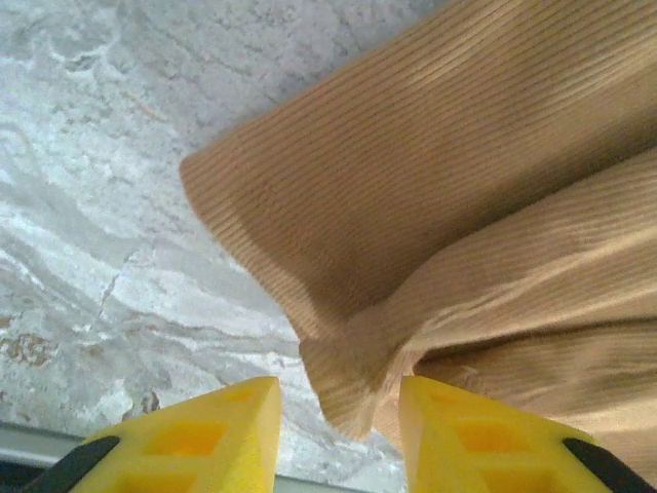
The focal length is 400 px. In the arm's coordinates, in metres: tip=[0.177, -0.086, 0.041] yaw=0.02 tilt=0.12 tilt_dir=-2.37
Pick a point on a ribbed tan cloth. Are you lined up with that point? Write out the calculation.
Ribbed tan cloth: pixel (450, 200)
Spot straight below the gripper: (343, 357)
Gap right in the picture ~ 0.025 m
Gap up in the picture ~ 0.038 m
Picture right, in the arm's axes = (cos(yaw), sin(yaw)) = (cos(0.02), sin(0.02)) = (1.000, 0.020)
Picture up, in the arm's axes = (-sin(yaw), cos(yaw)) = (-0.020, 1.000)
Move = gap right * picture right + gap up * picture up = 0.025 * (1.000, 0.020) + 0.038 * (-0.020, 1.000) = (0.024, 0.038) m
Goal = tip + move = (0.177, -0.086) + (0.024, 0.038) = (0.201, -0.048) m
Length of the move = sqrt(0.024**2 + 0.038**2) = 0.045 m
Lined up (within 0.02 m)? 0.045 >= 0.02, so no
